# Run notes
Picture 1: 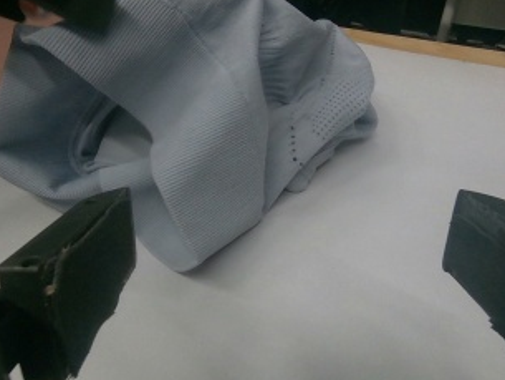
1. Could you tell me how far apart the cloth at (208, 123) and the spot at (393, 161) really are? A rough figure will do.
Around 0.14 meters
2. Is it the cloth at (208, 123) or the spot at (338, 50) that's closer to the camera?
The cloth at (208, 123)
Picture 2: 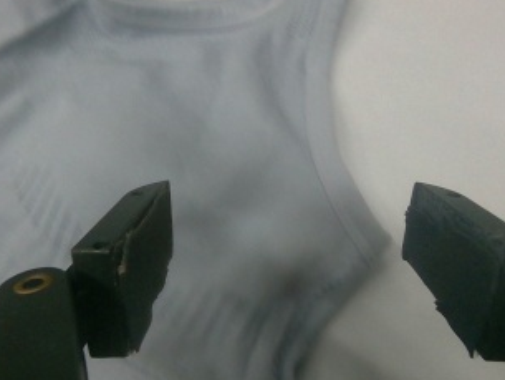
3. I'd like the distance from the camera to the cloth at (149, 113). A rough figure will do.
Around 0.20 meters
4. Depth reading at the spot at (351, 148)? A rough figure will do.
Around 0.18 meters
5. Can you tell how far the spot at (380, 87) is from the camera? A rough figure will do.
Around 0.20 meters
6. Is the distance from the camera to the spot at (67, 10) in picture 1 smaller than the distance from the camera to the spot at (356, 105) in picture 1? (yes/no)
Yes
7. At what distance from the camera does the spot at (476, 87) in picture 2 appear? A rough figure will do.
Around 0.20 meters
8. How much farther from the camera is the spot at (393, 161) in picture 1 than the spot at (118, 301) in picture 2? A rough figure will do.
0.18 meters
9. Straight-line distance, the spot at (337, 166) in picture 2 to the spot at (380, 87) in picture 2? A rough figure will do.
Around 0.06 meters
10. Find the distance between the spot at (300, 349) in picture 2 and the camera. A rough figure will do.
Around 0.14 meters
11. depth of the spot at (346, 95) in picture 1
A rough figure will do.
Around 0.23 meters
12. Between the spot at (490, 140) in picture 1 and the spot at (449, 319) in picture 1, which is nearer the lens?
The spot at (449, 319) in picture 1
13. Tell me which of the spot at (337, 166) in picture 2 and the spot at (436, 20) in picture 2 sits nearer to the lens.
The spot at (337, 166) in picture 2
